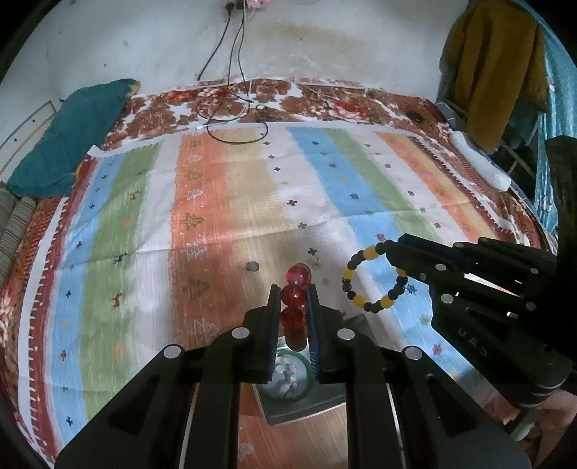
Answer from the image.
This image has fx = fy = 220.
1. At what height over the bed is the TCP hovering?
The tips are 16.9 cm up.
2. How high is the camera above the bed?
The camera is at 29.3 cm.
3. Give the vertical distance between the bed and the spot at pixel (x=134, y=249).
It's 0.0 cm up.
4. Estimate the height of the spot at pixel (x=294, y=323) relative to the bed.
Its height is 17.5 cm.
